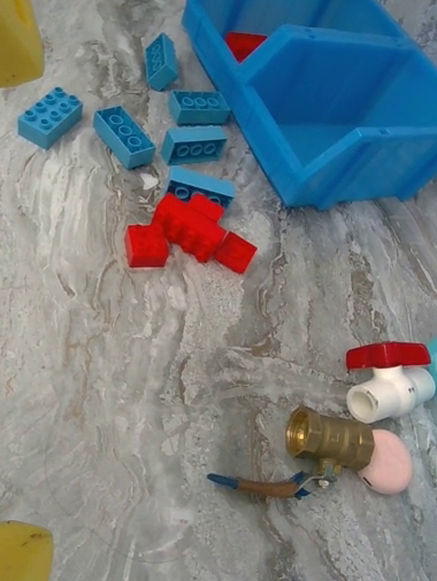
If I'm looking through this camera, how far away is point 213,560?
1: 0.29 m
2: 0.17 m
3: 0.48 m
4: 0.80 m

1

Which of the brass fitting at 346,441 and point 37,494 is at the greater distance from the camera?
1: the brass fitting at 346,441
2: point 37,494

1

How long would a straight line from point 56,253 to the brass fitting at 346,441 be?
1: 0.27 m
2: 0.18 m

1

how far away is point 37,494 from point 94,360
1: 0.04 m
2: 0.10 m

2

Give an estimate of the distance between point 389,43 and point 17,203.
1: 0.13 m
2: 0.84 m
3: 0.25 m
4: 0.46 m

4

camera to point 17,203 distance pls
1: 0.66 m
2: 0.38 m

2

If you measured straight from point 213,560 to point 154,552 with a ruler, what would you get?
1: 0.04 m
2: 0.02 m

1

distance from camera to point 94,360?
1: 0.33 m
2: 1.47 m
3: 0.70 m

1

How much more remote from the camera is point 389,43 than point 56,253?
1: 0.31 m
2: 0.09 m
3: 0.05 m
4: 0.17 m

4

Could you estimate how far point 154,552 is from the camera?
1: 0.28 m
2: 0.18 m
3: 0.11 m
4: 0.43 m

1

